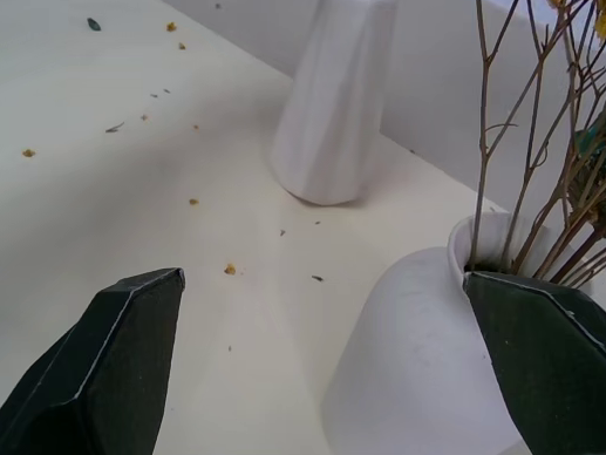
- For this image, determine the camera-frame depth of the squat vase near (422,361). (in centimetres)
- About 16.6 centimeters.
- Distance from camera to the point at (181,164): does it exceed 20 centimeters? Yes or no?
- Yes.
